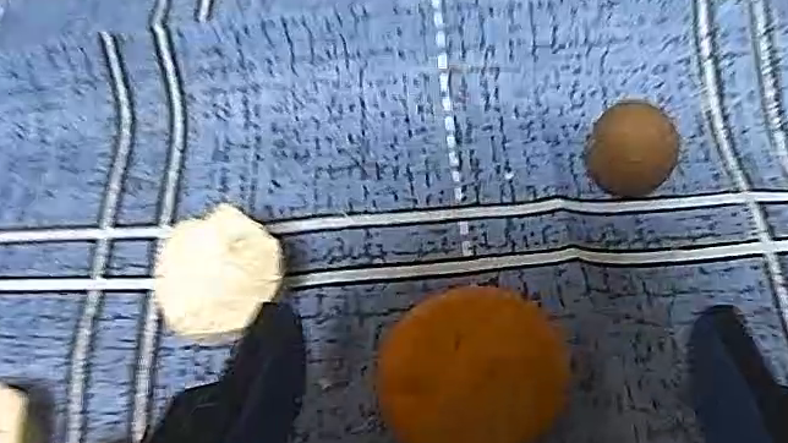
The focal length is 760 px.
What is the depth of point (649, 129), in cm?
16.5
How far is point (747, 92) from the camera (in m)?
0.191
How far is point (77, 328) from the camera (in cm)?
14.7
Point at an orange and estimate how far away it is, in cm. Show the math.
Position in the image: (475, 367)
Edge pixels: (376, 376), (568, 376)
Span in the image = 568 - 376 = 192 px
True span: about 3.3 cm
Depth = focal length * true span / span in the image = 760 * 3.3 / 192 = 13.1 cm
